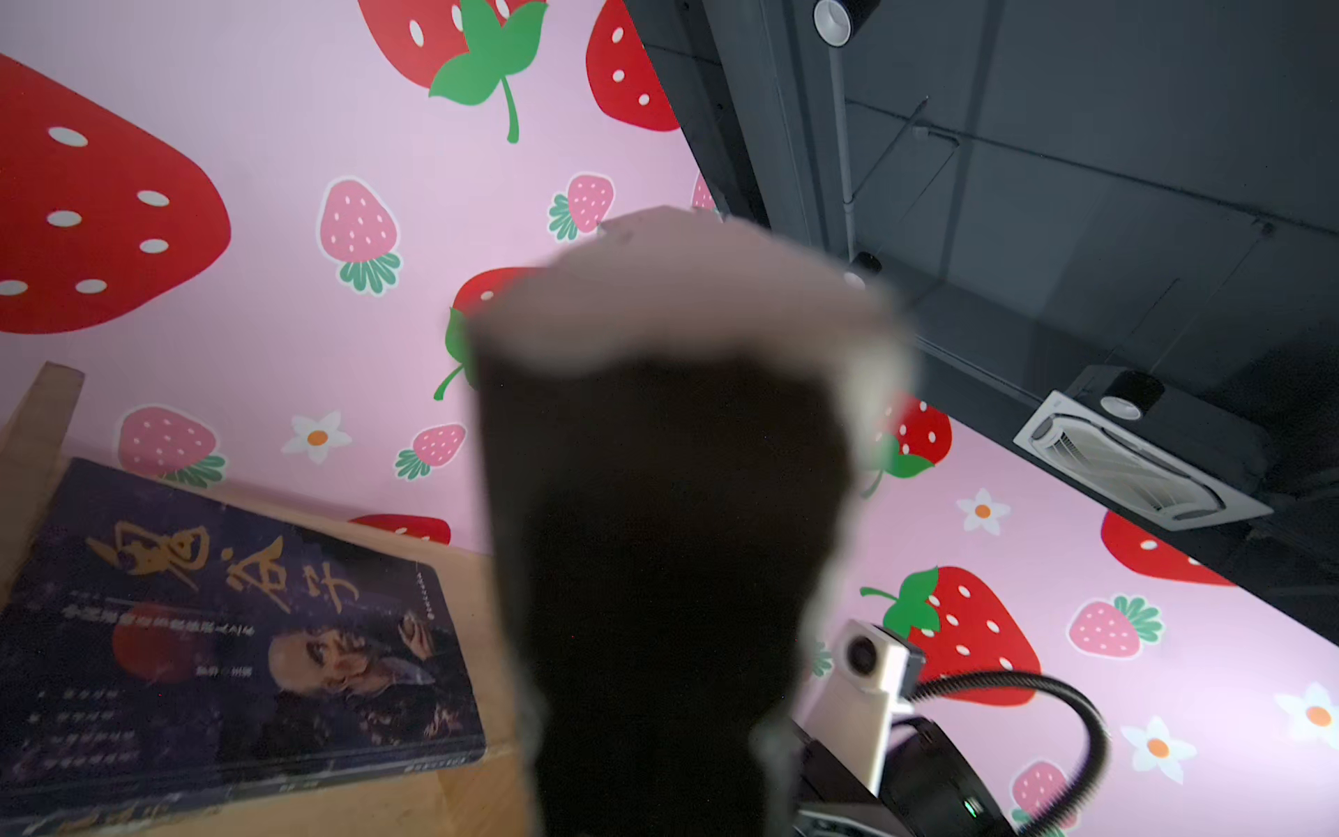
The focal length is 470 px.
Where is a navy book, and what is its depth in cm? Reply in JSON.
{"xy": [230, 655], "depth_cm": 22.3}
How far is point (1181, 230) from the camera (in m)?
2.14
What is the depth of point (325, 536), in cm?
31.4
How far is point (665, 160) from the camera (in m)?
0.62
